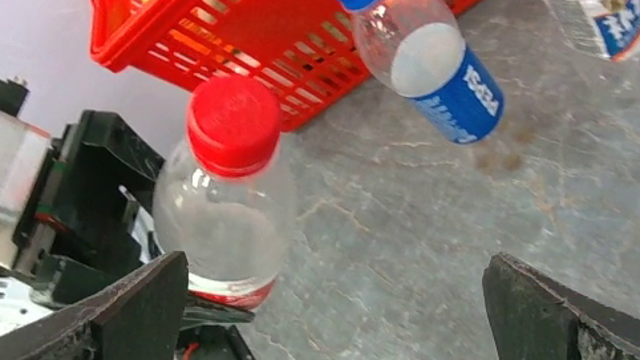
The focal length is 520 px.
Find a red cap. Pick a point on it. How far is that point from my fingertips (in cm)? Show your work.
Where the fingertips would meet: at (334, 264), depth ≈ 14.9 cm
Red cap: at (233, 113), depth ≈ 17.1 cm
Forward = object depth − fingertip depth = 17.1 − 14.9 = 2.2 cm
Right of the fingertips ≈ -3.4 cm
Down from the fingertips ≈ -4.7 cm
Total distance = √(forward² + right² + down²) = √(2.2² + (-3.4)² + (-4.7)²) = 6.2 cm
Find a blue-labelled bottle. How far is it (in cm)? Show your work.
Pixel: (410, 41)
Edges: (372, 71), (455, 20)
Size in the image = √((455 − 372)² + (71 − 20)²) = 97 px
Actual size ≈ 6.0 cm
Distance = focal length × actual size / size in the image = 520 × 6.0 / 97 = 32.2 cm
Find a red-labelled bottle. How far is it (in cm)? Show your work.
Pixel: (225, 207)
Edges: (162, 168), (295, 207)
Size in the image = √((295 − 162)² + (207 − 168)²) = 139 px
Actual size ≈ 5.9 cm
Distance = focal length × actual size / size in the image = 520 × 5.9 / 139 = 22.1 cm
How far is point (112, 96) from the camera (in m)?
0.744
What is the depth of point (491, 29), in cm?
51.0
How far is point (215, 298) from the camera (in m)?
0.289
